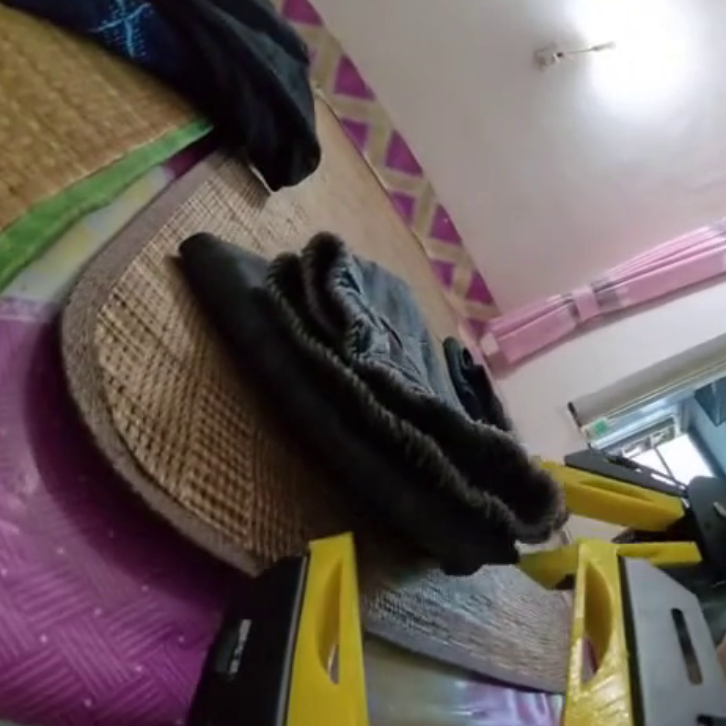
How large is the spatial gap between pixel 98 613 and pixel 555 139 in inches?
121.90

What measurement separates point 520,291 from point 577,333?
0.520 metres

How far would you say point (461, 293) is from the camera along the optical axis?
316.9cm

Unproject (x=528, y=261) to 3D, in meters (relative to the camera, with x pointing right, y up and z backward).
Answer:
(1.087, 0.750, -2.991)

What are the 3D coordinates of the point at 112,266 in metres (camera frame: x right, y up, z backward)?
(-0.144, 0.064, -0.247)

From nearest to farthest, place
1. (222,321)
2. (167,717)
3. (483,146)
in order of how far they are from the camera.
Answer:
(167,717) → (222,321) → (483,146)

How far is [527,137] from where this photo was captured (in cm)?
255.4

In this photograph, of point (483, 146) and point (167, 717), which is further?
point (483, 146)

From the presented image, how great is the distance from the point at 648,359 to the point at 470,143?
1.696 metres

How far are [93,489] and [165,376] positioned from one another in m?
0.082

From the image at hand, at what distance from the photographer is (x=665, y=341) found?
243.2 cm

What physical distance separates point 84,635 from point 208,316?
0.219 meters

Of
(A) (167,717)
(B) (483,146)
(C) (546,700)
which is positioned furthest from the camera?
(B) (483,146)

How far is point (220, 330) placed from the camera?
30.4 cm

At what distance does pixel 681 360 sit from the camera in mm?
2348

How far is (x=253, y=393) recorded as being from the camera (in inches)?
11.58

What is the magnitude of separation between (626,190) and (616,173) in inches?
5.65

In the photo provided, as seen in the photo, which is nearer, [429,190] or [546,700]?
[546,700]

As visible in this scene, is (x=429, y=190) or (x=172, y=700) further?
(x=429, y=190)

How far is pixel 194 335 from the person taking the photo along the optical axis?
0.278 m

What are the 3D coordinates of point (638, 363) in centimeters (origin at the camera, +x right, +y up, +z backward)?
(165.6, 9.7, -242.8)

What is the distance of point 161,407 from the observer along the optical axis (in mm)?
219

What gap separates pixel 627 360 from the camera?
2.485m
